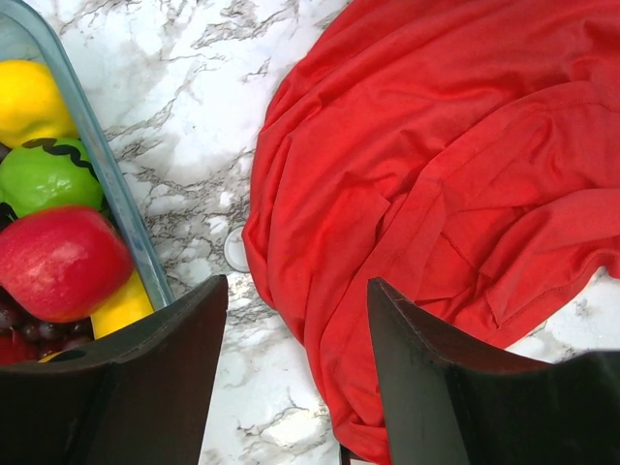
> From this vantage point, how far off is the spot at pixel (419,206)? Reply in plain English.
Looks like 12.3 in.
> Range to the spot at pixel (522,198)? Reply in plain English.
Estimated at 12.8 in.
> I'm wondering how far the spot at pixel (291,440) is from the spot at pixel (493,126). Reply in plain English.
That's roughly 12.8 in.
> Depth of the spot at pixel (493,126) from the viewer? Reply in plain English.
Its depth is about 12.6 in.
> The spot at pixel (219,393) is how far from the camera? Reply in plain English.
It's 13.3 in away.
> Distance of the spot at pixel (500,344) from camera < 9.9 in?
nope
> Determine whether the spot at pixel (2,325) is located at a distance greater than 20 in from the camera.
nope
